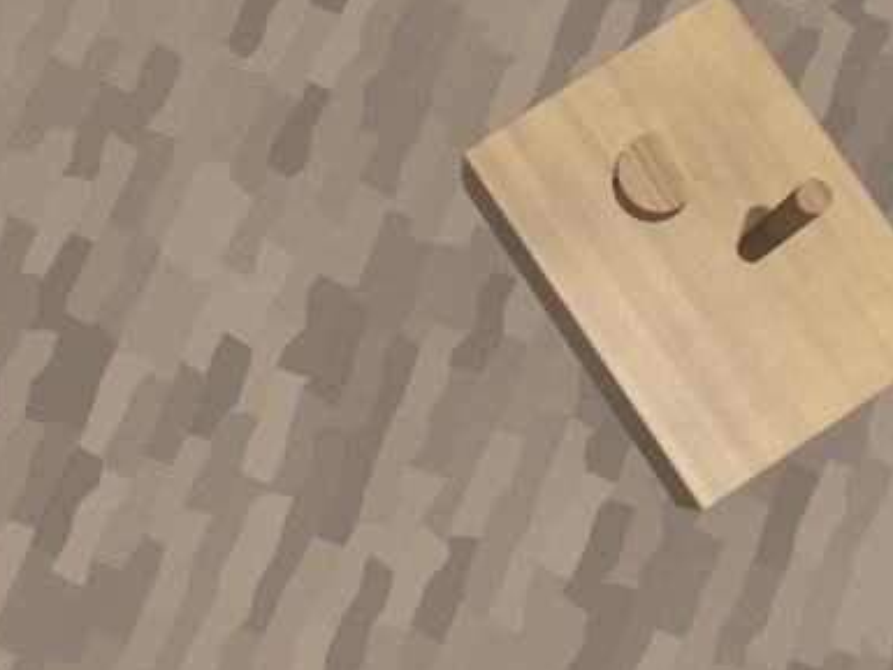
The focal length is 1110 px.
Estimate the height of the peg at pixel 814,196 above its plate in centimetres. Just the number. 5.0
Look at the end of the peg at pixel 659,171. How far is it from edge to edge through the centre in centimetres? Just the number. 1.9
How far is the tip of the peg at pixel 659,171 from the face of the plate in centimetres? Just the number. 1.1
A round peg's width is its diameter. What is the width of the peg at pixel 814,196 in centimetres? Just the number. 0.7
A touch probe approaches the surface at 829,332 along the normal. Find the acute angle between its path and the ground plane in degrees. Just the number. 90
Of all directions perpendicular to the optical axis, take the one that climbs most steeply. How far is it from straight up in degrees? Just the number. 83
